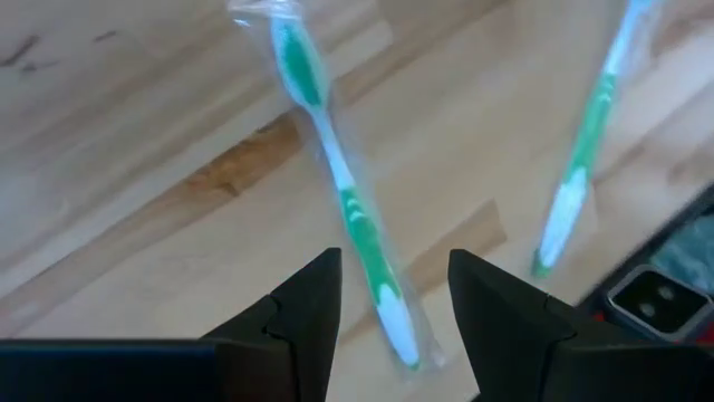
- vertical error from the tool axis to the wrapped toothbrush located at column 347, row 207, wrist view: 0.3 cm up
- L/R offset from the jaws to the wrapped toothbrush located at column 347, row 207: 1.5 cm to the left
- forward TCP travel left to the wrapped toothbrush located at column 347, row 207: 4.5 cm
